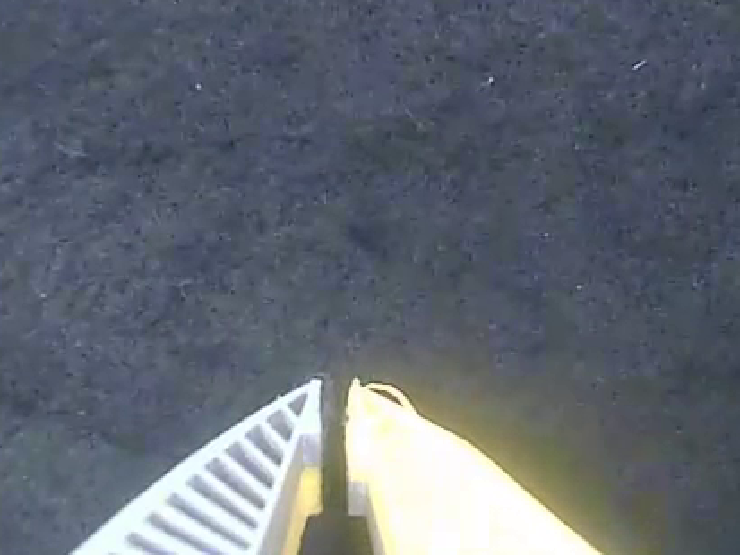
distance camera to the point at x=445, y=95: 15 cm
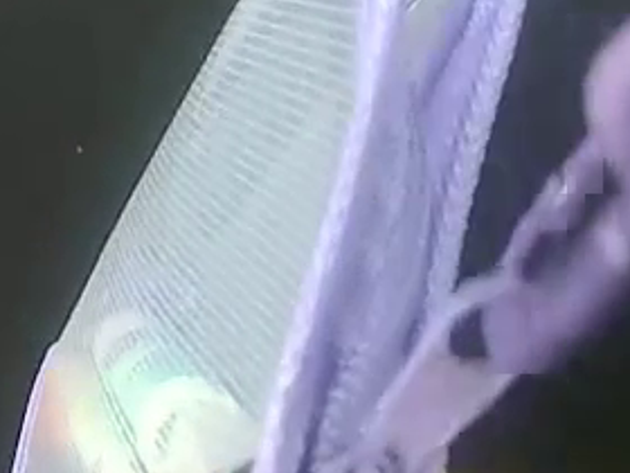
distance camera to the point at x=556, y=100: 35 cm
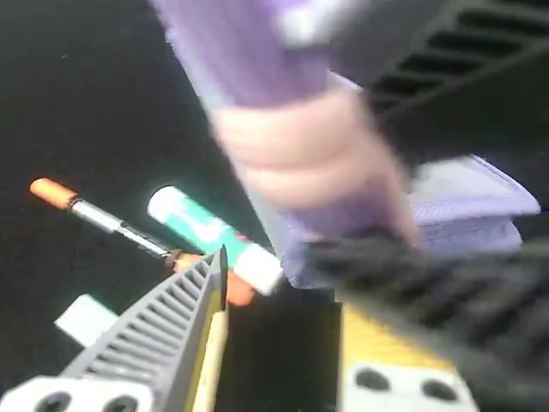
distance camera to the point at x=80, y=234: 23 cm
